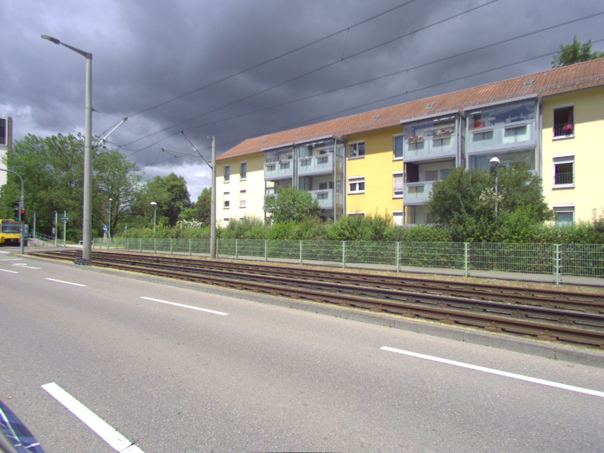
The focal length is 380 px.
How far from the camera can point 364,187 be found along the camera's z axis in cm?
2775

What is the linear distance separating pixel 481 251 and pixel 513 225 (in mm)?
1444

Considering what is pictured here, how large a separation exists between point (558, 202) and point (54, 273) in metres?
23.9

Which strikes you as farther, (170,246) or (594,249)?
(170,246)

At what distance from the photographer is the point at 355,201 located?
28386 millimetres

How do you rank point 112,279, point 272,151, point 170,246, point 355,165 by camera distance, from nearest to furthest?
point 112,279 → point 170,246 → point 355,165 → point 272,151

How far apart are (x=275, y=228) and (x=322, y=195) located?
274 inches

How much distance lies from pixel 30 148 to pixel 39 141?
191cm

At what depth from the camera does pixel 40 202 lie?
192ft

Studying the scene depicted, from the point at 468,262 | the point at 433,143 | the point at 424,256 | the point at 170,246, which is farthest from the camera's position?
the point at 170,246

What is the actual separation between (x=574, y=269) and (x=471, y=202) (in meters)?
3.96

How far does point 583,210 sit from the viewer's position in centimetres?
1953

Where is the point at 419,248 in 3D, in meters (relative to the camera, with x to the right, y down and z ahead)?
(4.94, 0.92, 15.82)

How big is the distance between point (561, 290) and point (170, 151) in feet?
59.8

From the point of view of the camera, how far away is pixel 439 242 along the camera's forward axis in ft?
49.9

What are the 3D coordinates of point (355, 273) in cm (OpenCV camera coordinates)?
(193, 167, 1368)

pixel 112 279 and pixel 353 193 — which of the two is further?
pixel 353 193

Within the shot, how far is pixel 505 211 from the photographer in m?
13.8

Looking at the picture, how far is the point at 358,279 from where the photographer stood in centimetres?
1307

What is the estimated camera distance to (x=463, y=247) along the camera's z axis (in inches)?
581

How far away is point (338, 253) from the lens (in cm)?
1857

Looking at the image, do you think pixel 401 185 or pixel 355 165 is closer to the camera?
pixel 401 185

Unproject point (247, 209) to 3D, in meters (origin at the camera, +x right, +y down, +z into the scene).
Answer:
(-5.21, -1.58, 36.10)
